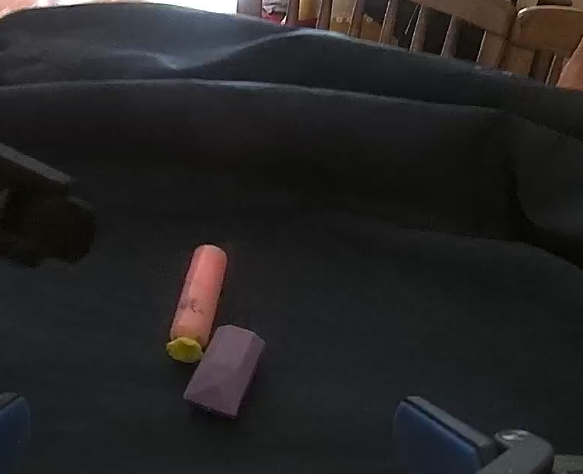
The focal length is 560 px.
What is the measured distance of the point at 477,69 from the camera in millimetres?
329

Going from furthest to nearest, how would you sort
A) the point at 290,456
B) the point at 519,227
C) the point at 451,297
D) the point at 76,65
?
1. the point at 76,65
2. the point at 519,227
3. the point at 451,297
4. the point at 290,456

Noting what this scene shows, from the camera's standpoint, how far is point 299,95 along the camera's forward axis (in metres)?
0.30

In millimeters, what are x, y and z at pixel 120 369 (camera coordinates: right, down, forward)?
(-72, 56, 227)

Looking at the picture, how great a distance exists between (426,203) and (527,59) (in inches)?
24.54

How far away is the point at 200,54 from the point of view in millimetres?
373

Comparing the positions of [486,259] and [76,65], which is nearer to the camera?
[486,259]

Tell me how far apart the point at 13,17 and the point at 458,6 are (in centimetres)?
66.4

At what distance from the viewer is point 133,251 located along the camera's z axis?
0.911 feet

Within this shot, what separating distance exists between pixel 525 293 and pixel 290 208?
0.431 ft

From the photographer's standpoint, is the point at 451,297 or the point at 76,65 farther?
the point at 76,65

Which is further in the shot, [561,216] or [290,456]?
[561,216]

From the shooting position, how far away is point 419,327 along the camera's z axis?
25.6 centimetres

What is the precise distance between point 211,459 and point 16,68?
1.063 feet

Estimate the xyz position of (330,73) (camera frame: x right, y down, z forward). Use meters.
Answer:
(0.026, -0.100, 0.336)

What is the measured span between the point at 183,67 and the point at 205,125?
7.1cm

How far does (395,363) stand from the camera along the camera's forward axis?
0.791ft

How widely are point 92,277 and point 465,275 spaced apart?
0.608 ft

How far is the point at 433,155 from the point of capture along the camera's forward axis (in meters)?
0.30

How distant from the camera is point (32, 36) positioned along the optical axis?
0.40 meters

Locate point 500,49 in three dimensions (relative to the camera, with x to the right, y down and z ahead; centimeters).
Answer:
(32.7, -28.7, 79.7)

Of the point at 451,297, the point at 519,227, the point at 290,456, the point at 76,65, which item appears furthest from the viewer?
the point at 76,65

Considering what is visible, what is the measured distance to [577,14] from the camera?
0.74 m
